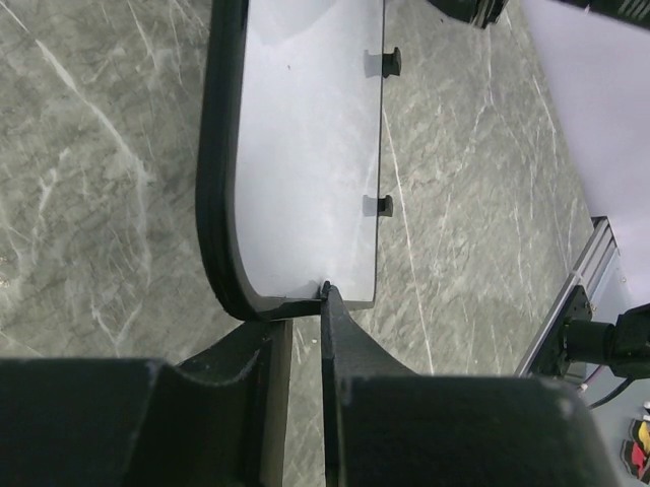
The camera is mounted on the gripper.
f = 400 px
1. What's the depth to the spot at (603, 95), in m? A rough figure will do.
0.65 m
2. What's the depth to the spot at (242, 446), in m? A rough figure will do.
0.06 m
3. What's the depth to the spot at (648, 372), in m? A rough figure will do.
0.50 m
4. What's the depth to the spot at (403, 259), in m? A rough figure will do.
0.42 m
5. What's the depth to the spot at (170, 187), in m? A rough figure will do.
0.28 m
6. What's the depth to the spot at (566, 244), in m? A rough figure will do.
0.65 m
